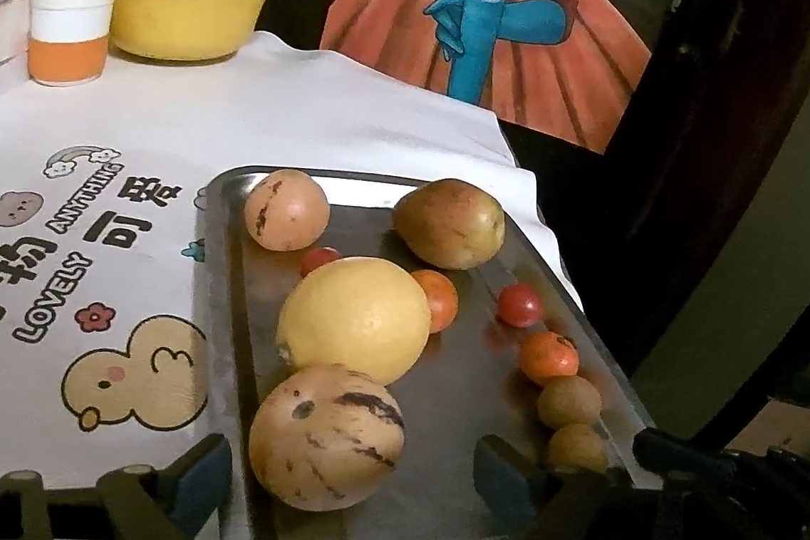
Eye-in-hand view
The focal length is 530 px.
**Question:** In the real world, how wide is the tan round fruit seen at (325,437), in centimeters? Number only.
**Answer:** 4.7

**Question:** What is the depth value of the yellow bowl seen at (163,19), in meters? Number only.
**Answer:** 0.435

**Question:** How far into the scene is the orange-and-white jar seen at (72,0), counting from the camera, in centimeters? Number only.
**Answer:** 35.2

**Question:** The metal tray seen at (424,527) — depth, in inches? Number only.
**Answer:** 7.3

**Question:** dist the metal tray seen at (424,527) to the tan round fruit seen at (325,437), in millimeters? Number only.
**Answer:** 63

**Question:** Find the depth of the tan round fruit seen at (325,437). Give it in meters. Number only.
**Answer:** 0.155

